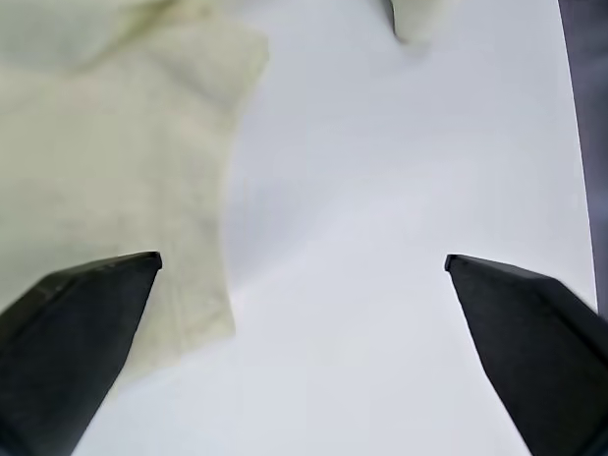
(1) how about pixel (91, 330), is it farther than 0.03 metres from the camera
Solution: Yes
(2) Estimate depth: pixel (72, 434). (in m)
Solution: 0.062 metres from the camera.
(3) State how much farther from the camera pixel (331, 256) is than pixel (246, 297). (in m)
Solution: It's 0.027 metres farther away.
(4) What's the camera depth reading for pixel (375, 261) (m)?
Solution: The depth is 0.181 metres.
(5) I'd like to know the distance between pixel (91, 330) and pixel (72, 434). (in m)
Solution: It comes to 0.022 metres.
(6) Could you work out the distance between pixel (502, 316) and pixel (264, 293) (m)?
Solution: It's about 0.100 metres.
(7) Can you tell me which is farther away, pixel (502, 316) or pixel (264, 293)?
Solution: Farther: pixel (264, 293)
